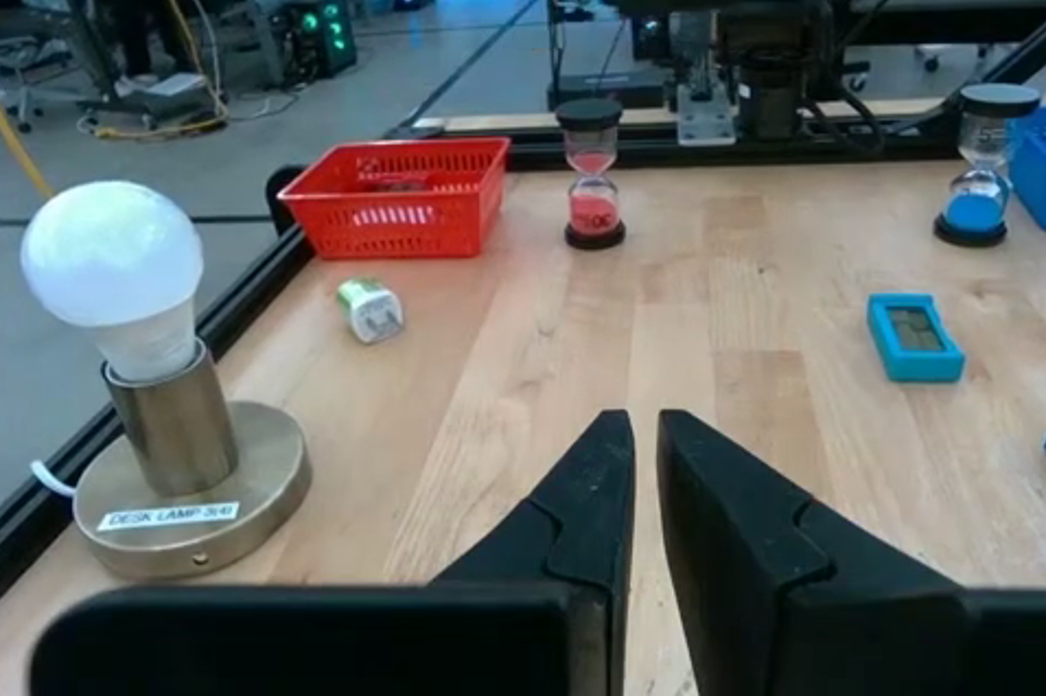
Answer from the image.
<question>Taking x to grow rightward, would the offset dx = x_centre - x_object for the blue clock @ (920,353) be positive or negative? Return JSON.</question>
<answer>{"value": "negative"}</answer>
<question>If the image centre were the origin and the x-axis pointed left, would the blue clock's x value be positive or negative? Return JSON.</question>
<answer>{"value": "negative"}</answer>
